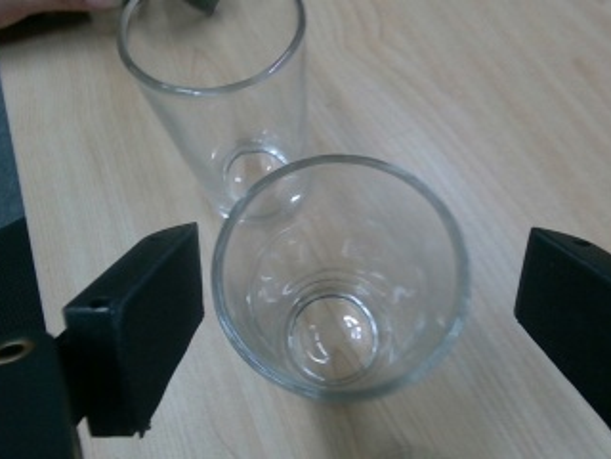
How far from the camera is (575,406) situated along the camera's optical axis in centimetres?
18.4

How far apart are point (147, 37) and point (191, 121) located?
0.125 feet

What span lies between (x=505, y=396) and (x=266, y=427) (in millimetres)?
109

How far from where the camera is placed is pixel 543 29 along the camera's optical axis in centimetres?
27.9

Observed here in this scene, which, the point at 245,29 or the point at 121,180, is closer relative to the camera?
the point at 245,29

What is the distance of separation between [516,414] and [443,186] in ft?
0.391

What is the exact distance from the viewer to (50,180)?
243mm

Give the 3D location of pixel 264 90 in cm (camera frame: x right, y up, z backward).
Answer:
(-1.3, 4.5, -13.6)

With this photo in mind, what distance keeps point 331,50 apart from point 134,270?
242 millimetres

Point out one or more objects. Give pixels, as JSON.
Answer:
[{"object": "lower-centre glass", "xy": [340, 278]}]

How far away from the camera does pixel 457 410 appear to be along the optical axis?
0.185m

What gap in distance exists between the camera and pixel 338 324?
20.0 centimetres

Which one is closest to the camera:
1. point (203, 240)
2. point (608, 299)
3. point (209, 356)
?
point (608, 299)

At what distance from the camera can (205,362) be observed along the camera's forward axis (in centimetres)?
19.9

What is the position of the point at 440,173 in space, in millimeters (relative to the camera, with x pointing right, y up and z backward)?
(77, 32, -235)

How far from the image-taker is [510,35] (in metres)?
0.277

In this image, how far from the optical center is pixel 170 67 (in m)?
0.166
